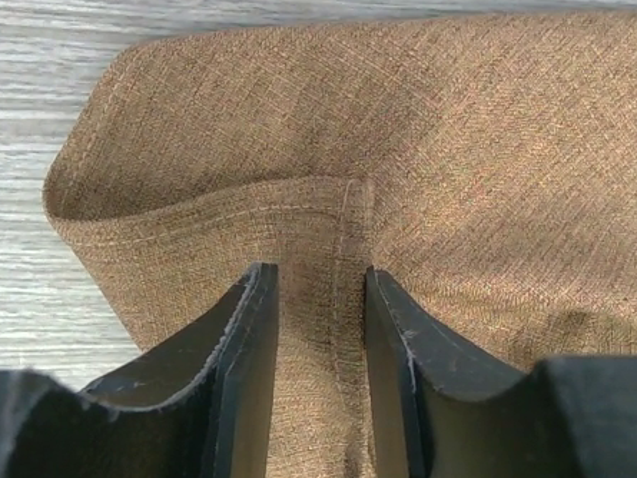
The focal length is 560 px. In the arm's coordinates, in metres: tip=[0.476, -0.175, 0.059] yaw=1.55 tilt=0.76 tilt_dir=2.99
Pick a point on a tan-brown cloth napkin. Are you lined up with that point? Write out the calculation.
Tan-brown cloth napkin: at (567, 181)
Spot straight below the gripper: (309, 260)
Gap right in the picture ≈ 0.086 m
Gap up in the picture ≈ 0.025 m
Picture right, in the arm's axes = (cos(yaw), sin(yaw)) = (cos(1.55), sin(1.55)) = (0.021, 1.000)
Picture up, in the arm's axes = (-sin(yaw), cos(yaw)) = (-1.000, 0.021)
Move = gap right * picture right + gap up * picture up = 0.086 * (0.021, 1.000) + 0.025 * (-1.000, 0.021) = (-0.023, 0.087) m
Target = tip + move = (0.476, -0.175) + (-0.023, 0.087) = (0.453, -0.088) m
Length of the move = sqrt((-0.023)^2 + 0.087^2) = 0.090 m
Lined up (within 0.02 m)? 0.090 >= 0.02, so no
